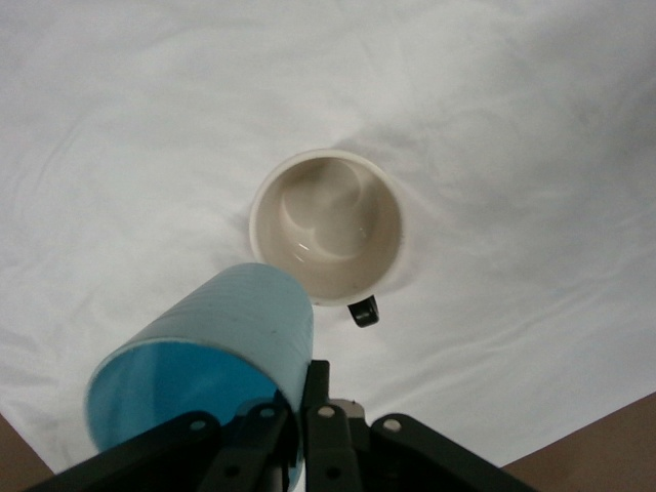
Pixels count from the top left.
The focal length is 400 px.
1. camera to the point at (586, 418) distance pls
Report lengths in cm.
36.7
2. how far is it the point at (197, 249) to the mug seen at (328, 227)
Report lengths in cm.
10.8
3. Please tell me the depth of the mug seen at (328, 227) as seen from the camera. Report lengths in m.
0.315
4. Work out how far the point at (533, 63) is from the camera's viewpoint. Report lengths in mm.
291
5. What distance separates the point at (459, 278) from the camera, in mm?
329
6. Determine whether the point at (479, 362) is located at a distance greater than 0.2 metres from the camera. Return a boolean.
True
